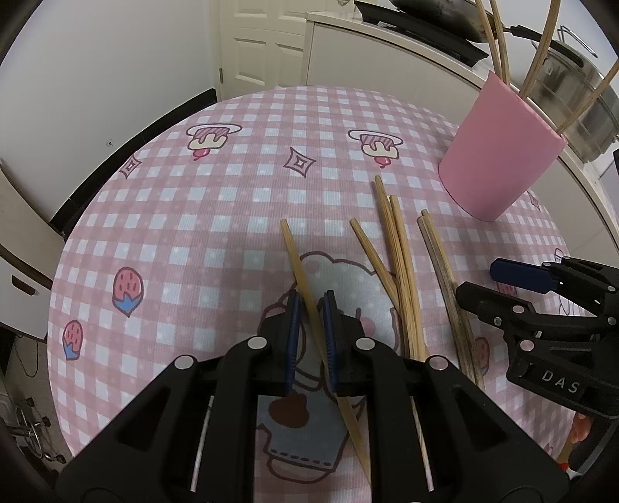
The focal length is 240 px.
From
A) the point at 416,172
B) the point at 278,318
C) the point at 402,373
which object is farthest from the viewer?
the point at 416,172

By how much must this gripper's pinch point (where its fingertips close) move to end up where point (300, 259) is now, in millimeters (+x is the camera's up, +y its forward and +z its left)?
(23, 7, 6)

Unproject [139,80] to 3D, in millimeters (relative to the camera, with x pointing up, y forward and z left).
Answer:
(851, 816, 920)

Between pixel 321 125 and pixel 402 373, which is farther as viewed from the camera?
pixel 321 125

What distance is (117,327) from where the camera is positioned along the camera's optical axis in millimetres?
101

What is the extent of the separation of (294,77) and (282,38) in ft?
0.721

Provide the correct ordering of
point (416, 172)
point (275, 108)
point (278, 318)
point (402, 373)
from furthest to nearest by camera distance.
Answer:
point (275, 108), point (416, 172), point (278, 318), point (402, 373)

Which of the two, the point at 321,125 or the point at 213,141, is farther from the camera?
the point at 321,125

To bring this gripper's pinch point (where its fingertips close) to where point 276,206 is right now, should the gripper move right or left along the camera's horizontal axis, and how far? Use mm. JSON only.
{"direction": "left", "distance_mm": 23}

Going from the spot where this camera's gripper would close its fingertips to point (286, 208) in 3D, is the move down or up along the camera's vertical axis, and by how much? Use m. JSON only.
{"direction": "up", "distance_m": 0.055}

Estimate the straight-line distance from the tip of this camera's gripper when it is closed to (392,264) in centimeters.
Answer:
5.6

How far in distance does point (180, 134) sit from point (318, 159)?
133mm

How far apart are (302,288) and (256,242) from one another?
0.040 meters

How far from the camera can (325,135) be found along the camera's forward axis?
0.199 metres

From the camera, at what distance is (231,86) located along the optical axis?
1220 mm

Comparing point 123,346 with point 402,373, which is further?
point 123,346

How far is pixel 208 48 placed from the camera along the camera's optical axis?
102.2 centimetres

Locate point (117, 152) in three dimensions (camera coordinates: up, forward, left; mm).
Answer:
(496, 962, 1105)

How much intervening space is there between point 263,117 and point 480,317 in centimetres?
23.7

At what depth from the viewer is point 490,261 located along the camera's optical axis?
0.504ft

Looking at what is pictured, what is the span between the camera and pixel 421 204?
171mm

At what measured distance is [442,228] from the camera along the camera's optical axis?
0.163 metres

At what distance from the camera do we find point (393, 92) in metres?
0.372

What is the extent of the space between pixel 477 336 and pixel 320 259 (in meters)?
0.121

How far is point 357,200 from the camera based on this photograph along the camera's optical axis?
6.50 inches

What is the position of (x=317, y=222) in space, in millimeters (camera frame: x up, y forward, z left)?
(11, 152, -4)

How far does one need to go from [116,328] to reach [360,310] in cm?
14.8
